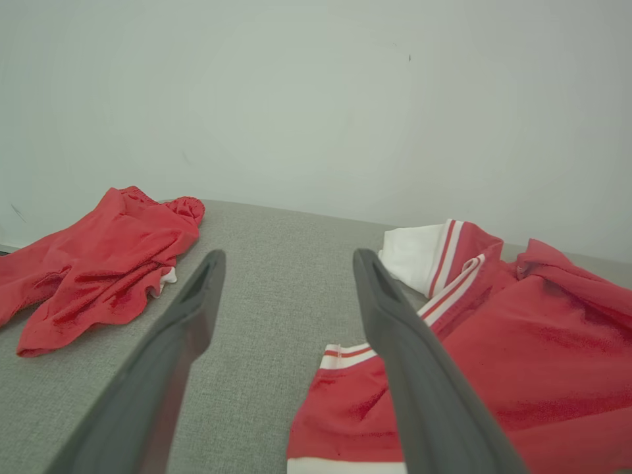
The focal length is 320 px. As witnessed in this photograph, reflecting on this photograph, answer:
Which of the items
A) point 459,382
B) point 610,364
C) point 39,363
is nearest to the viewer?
point 459,382

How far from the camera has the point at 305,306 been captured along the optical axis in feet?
0.93

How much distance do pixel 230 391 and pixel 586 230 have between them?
753 mm

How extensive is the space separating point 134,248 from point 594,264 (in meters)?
0.59

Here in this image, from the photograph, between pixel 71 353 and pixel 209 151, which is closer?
pixel 71 353

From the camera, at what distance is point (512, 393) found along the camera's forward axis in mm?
212

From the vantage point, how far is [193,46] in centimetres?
54.6

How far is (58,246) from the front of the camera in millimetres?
289

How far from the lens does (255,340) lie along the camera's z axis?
0.24 m

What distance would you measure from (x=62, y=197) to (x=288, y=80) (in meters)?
0.57

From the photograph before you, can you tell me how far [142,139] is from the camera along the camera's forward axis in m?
0.61

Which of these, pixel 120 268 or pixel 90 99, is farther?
pixel 90 99

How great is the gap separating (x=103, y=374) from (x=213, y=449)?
0.10 metres

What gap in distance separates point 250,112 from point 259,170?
10.8 cm

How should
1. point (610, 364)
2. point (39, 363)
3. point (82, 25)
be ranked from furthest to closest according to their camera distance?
point (82, 25) > point (610, 364) > point (39, 363)

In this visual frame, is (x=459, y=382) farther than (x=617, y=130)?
No

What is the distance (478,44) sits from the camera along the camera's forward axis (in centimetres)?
53.9

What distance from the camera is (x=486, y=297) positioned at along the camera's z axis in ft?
0.94

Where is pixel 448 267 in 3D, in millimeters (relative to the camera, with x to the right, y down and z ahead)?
(120, 28, 296)

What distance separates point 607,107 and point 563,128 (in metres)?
0.07

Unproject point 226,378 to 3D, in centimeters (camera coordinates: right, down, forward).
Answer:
(-6.2, 10.0, 21.2)

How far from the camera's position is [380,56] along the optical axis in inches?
21.62

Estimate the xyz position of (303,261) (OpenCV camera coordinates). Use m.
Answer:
(-0.014, 0.028, 0.349)
